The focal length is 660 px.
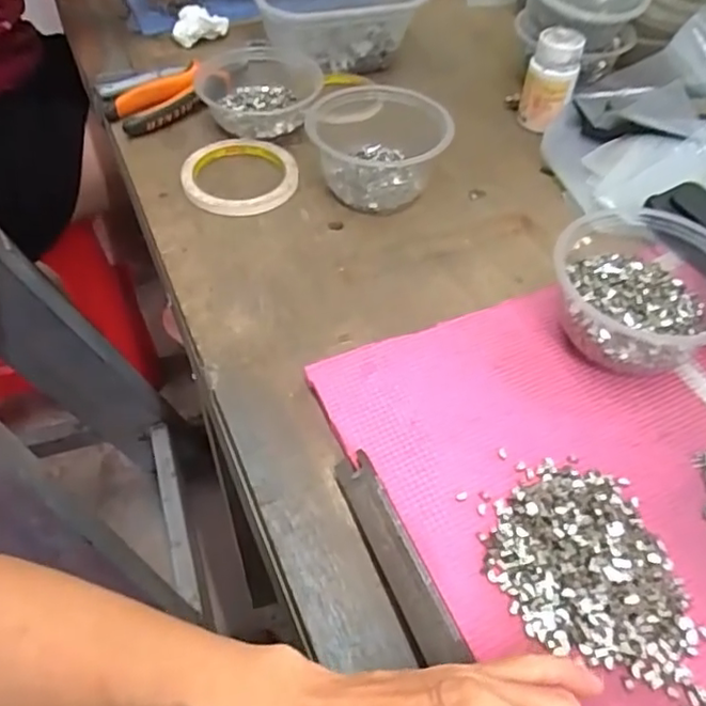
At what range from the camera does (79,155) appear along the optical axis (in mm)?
847

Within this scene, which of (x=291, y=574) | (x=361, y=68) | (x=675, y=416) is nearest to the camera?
(x=291, y=574)

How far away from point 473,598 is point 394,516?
2.21 inches

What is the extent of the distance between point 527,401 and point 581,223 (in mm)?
124

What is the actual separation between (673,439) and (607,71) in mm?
404

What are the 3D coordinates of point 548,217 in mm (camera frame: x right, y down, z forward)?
(162, -113, 544)

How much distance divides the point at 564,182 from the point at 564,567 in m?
0.352

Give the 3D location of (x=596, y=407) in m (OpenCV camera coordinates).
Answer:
(0.152, 0.034, 0.413)

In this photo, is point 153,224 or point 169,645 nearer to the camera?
point 169,645

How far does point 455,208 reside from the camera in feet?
1.761

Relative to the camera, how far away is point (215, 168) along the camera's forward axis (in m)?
0.560

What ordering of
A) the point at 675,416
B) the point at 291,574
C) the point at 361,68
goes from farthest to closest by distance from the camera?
the point at 361,68
the point at 675,416
the point at 291,574

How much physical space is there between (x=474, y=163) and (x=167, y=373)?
0.916 m

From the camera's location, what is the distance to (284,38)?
630mm

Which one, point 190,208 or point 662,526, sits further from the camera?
point 190,208

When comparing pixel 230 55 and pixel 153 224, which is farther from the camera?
pixel 230 55

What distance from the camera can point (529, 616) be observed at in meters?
0.328

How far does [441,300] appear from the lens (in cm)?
48.1

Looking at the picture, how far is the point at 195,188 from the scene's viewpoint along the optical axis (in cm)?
52.7

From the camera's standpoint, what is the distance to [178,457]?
3.783 feet

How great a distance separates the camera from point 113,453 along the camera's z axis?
1.189 metres

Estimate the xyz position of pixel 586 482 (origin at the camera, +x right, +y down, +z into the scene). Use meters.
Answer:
(0.130, 0.072, 0.369)

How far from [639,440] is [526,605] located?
131 millimetres
